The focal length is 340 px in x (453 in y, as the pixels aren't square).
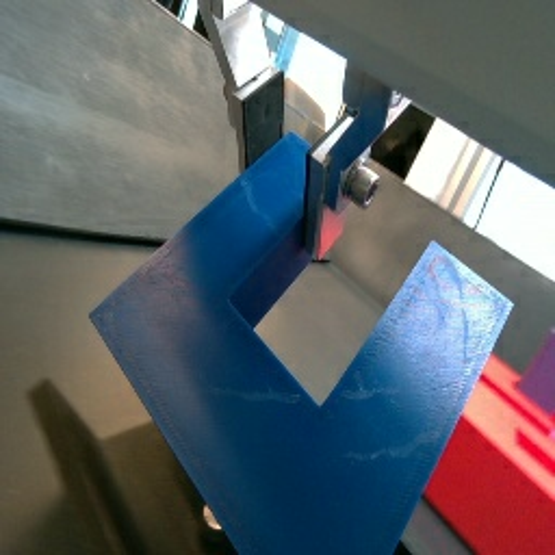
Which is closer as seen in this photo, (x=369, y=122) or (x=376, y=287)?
(x=369, y=122)

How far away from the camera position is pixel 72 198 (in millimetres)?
248

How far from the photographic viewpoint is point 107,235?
0.268 metres

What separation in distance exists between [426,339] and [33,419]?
0.168 m

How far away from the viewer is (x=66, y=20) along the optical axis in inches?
10.73

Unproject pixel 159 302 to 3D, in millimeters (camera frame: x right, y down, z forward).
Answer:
(-53, 9, 161)

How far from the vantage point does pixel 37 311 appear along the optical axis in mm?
181

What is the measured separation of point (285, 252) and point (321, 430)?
77 mm

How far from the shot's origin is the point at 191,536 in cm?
13.4

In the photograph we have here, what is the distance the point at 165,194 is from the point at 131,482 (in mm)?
223

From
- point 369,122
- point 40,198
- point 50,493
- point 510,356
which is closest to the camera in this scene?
point 50,493

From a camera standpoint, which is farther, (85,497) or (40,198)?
(40,198)

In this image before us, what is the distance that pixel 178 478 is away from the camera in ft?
0.493

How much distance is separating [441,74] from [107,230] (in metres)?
0.249

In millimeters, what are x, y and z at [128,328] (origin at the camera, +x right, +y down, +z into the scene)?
(-66, 18, 155)

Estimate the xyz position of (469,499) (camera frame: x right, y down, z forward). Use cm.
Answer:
(12.4, 10.5, 21.0)

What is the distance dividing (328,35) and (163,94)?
0.281m

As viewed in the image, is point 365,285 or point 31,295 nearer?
point 31,295

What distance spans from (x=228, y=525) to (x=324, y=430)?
0.145 feet

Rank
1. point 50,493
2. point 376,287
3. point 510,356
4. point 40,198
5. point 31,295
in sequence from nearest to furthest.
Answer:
point 50,493, point 31,295, point 40,198, point 510,356, point 376,287

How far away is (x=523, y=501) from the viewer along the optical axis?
0.194 meters

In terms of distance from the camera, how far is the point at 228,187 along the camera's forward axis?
195 millimetres

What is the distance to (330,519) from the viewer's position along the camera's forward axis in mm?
120
